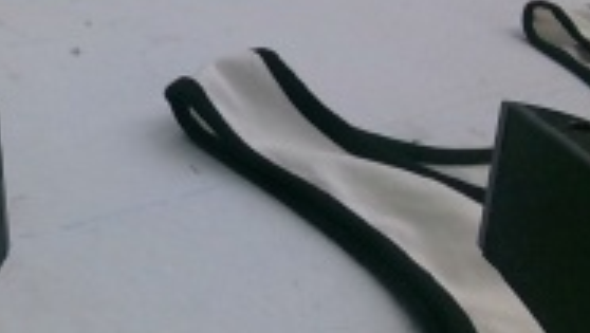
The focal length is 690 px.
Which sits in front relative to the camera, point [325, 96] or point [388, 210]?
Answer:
point [388, 210]
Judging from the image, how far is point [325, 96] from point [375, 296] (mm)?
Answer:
124 mm
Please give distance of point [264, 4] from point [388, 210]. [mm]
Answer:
192 mm
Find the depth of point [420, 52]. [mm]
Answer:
372 mm
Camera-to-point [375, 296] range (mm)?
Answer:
202 mm
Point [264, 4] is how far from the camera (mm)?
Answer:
392 mm
